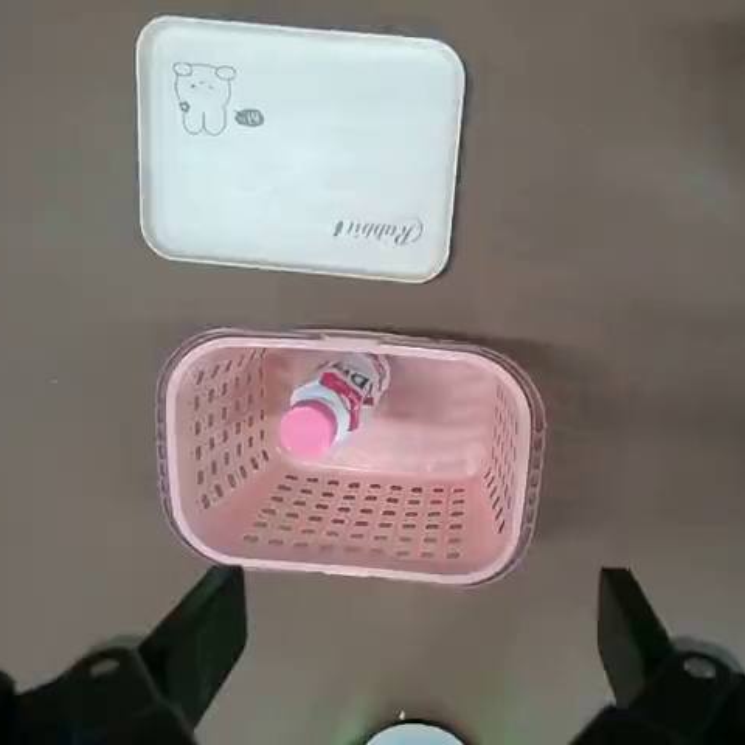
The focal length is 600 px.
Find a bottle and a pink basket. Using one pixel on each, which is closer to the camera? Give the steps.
Bottle: pixel (328, 407), depth ~ 44.1 cm
Pink basket: pixel (426, 497), depth ~ 62.3 cm
Depths: 44.1 < 62.3
Closer: bottle
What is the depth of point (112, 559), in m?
0.690
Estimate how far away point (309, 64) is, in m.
0.559
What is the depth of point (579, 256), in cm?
59.1
